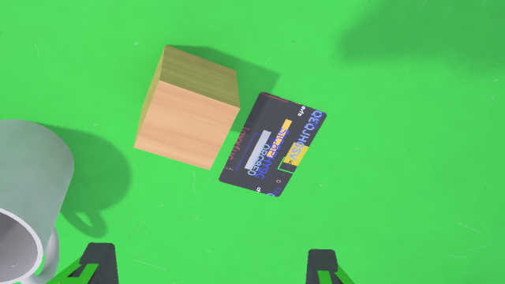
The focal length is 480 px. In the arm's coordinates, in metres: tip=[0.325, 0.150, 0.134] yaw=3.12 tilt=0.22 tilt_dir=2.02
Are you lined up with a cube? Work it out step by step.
Cube: pixel (188, 109)
Spot straight below the gripper: (208, 39)
Offset right in the picture ≈ -0.013 m
Offset up in the picture ≈ -0.022 m
Picture right, in the arm's axes = (cos(yaw), sin(yaw)) = (cos(3.12), sin(3.12)) = (-1.000, 0.022)
Picture up, in the arm's axes = (-sin(yaw), cos(yaw)) = (-0.022, -1.000)
Move = offset right · picture right + offset up · picture up = -0.013 · (-1.000, 0.022) + (-0.022) · (-0.022, -1.000) = (0.013, 0.022) m
New position = tip + move = (0.325, 0.150) + (0.013, 0.022) = (0.338, 0.172) m
Distance to move = √(0.013² + 0.022²) = 0.026 m
Lined up (within 0.02 m)? 0.026 ≥ 0.02, so no
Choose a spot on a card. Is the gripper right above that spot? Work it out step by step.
Card: pixel (271, 144)
Spot straight below the gripper: (208, 39)
Offset right in the picture ≈ 0.046 m
Offset up in the picture ≈ -0.085 m
Picture right, in the arm's axes = (cos(yaw), sin(yaw)) = (cos(3.12), sin(3.12)) = (-1.000, 0.022)
Picture up, in the arm's axes = (-sin(yaw), cos(yaw)) = (-0.022, -1.000)
Move = offset right · picture right + offset up · picture up = 0.046 · (-1.000, 0.022) + (-0.085) · (-0.022, -1.000) = (-0.044, 0.086) m
New position = tip + move = (0.325, 0.150) + (-0.044, 0.086) = (0.281, 0.236) m
Distance to move = √((-0.044)² + 0.086²) = 0.097 m
Lined up (within 0.02 m)? 0.097 ≥ 0.02, so no
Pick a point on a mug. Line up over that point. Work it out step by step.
Mug: pixel (31, 199)
Spot straight below the gripper: (208, 39)
Offset right in the picture ≈ -0.108 m
Offset up in the picture ≈ -0.073 m
Picture right, in the arm's axes = (cos(yaw), sin(yaw)) = (cos(3.12), sin(3.12)) = (-1.000, 0.022)
Picture up, in the arm's axes = (-sin(yaw), cos(yaw)) = (-0.022, -1.000)
Move = offset right · picture right + offset up · picture up = -0.108 · (-1.000, 0.022) + (-0.073) · (-0.022, -1.000) = (0.110, 0.071) m
New position = tip + move = (0.325, 0.150) + (0.110, 0.071) = (0.435, 0.221) m
Distance to move = √(0.110² + 0.071²) = 0.131 m
Already lined up (within 0.02 m)? 0.131 ≥ 0.02, so no
